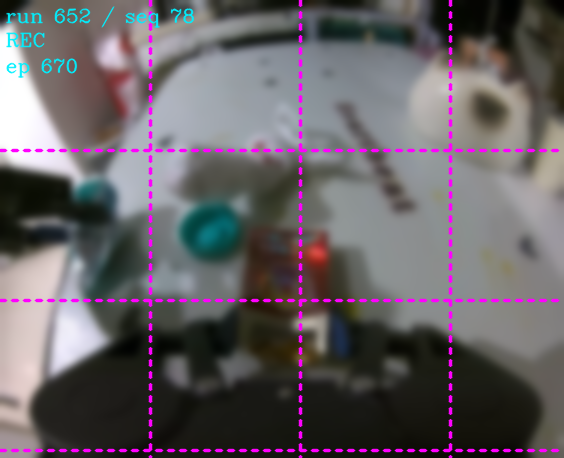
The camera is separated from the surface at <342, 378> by 5.6 in.
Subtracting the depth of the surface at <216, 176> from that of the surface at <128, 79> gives 23.8 in.
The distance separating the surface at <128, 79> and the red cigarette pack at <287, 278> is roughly 45.5 in.
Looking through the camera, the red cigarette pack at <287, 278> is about 5.6 in away.
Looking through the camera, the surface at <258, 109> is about 13.5 in away.
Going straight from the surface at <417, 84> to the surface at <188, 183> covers 11.9 in.
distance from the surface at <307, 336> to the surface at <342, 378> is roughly 1.7 in
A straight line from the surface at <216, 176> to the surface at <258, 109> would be 8.8 in long.
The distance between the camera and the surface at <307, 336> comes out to 5.0 in.
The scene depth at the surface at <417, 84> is 10.3 in.
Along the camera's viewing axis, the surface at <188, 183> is 6.6 in out.
